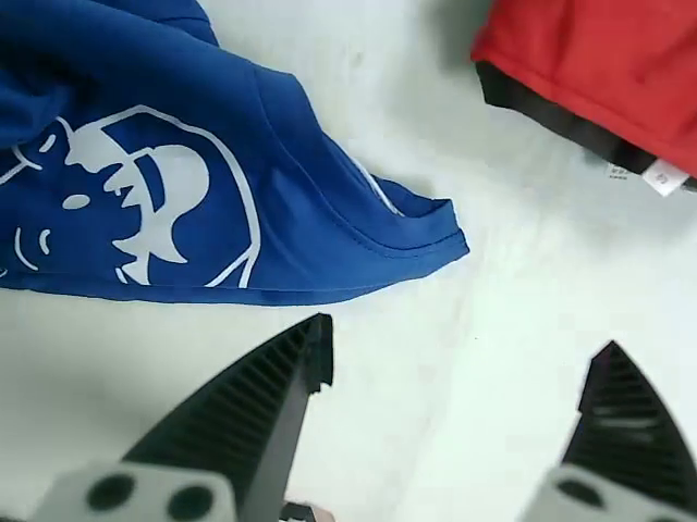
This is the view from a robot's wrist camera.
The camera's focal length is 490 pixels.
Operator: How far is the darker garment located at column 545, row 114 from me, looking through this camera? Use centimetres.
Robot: 19.7 centimetres
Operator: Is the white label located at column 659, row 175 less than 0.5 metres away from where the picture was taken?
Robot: yep
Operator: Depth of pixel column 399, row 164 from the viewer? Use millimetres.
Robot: 241 millimetres
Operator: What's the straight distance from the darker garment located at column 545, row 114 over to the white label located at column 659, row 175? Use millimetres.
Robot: 55 millimetres
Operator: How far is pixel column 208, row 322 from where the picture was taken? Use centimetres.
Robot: 25.5 centimetres
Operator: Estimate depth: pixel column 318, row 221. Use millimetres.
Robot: 211 millimetres
